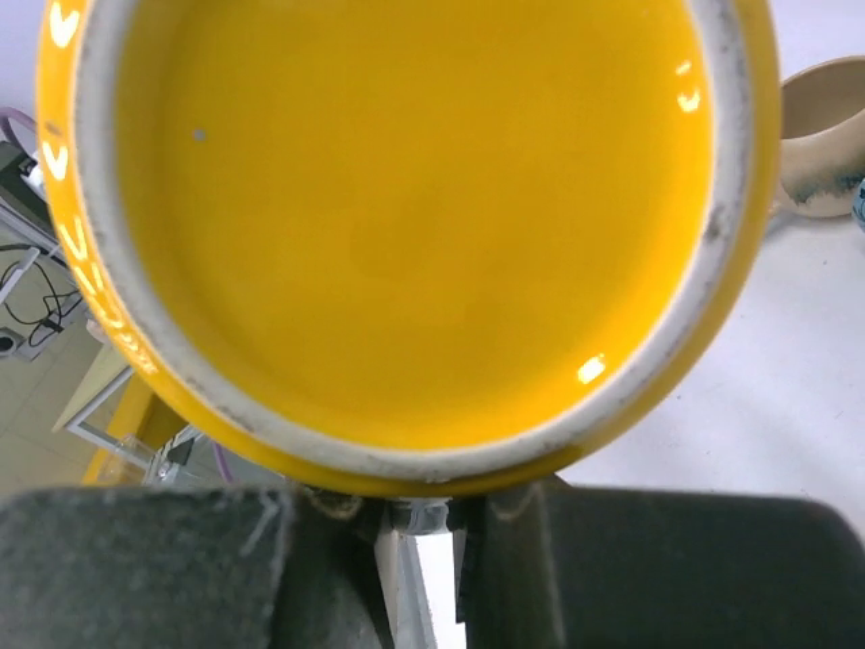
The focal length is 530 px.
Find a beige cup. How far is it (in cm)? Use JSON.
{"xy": [825, 98], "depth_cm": 39.6}
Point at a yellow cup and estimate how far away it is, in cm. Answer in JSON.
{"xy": [250, 215], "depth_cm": 7.7}
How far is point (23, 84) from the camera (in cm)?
66.5
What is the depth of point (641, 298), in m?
0.07
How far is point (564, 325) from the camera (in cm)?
6.9
